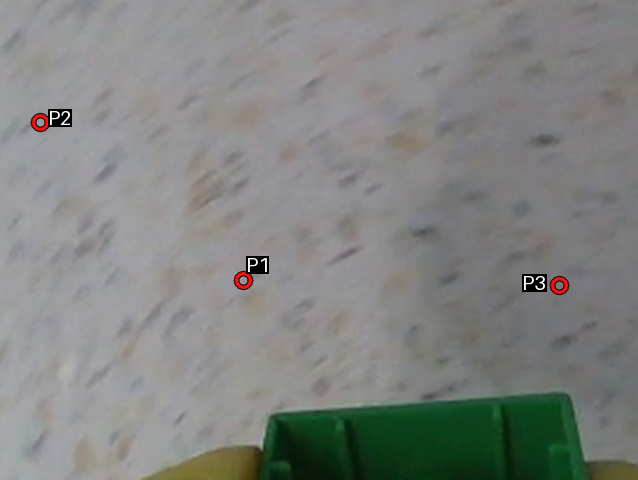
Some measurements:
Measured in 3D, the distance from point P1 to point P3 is two inches.
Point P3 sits six inches from the camera.
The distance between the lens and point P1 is six inches.
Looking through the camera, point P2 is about six inches away.
